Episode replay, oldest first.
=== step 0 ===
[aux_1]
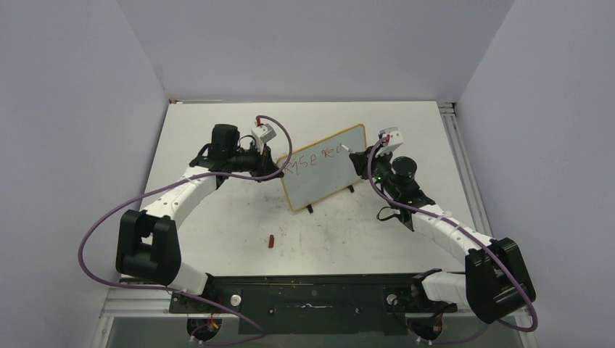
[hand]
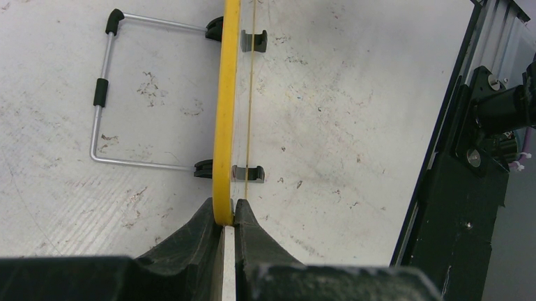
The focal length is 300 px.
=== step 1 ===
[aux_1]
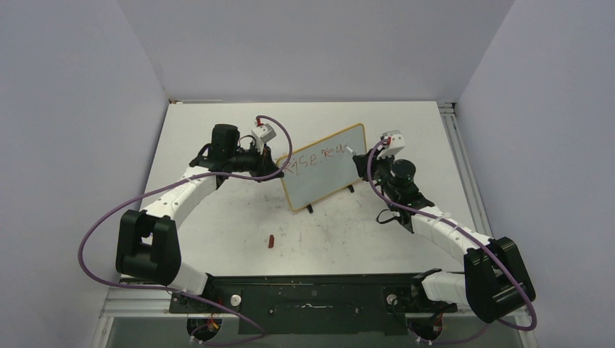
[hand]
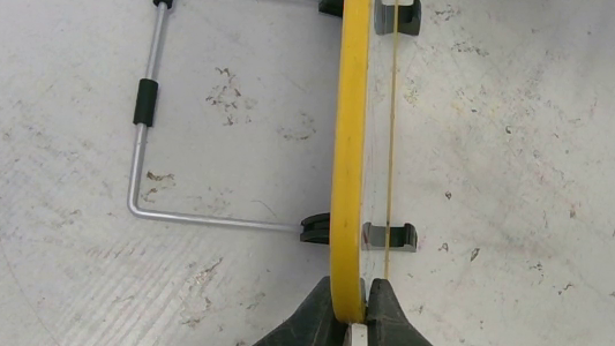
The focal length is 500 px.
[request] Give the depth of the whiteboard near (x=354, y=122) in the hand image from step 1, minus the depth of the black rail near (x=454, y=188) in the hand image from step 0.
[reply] -333 mm
